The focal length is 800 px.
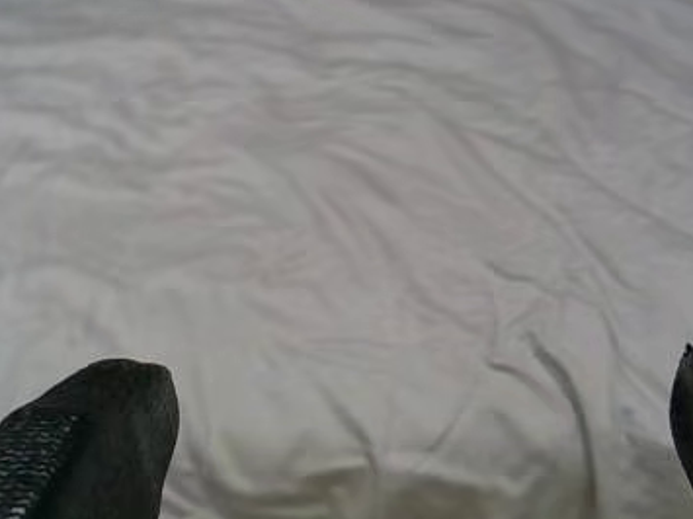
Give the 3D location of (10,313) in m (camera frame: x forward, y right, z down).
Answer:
(0.560, -0.235, 0.038)

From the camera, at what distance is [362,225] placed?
0.62 meters

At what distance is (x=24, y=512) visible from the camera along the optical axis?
0.06 meters

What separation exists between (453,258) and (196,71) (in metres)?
0.45

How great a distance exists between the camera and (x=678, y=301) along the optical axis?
0.51 metres

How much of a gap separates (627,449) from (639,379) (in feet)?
0.17

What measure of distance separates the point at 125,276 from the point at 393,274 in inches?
7.80

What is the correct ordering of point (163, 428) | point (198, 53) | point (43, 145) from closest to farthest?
point (163, 428) → point (43, 145) → point (198, 53)

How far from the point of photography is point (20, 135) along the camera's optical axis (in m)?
0.79

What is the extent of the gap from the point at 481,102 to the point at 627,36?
0.24m

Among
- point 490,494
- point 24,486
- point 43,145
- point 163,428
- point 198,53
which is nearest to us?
point 24,486

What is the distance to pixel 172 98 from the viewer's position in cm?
84.8

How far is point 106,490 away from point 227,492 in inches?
15.72

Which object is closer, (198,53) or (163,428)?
(163,428)

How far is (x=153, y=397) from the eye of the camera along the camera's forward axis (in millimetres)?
94

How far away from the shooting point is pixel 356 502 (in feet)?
1.46

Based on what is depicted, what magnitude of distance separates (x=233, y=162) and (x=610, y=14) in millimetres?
521

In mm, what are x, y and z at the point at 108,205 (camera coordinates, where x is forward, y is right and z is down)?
(673, -199, -44)

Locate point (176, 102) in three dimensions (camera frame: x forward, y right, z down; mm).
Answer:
(839, -175, -162)

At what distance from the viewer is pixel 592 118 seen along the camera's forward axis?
74.8 centimetres

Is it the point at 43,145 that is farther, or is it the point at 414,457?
the point at 43,145

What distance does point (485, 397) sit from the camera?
1.522 ft

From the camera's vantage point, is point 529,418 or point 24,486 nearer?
point 24,486
